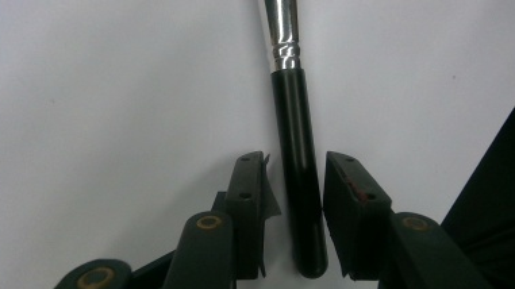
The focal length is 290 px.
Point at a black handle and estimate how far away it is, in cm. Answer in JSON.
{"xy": [288, 80], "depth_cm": 8.9}
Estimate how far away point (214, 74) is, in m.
0.108
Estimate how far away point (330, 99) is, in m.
0.116
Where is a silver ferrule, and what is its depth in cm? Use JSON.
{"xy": [275, 23], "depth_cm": 9.0}
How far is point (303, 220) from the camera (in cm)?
9.1
